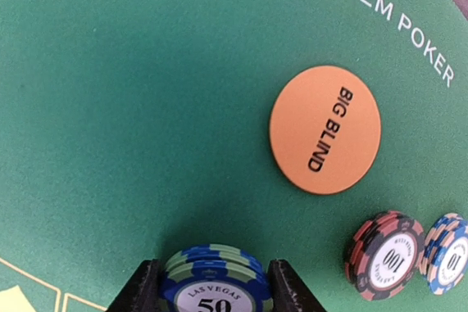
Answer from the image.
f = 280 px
> Are my fingertips within 0.04 m of the orange button located at <324, 123>? (yes/no)
No
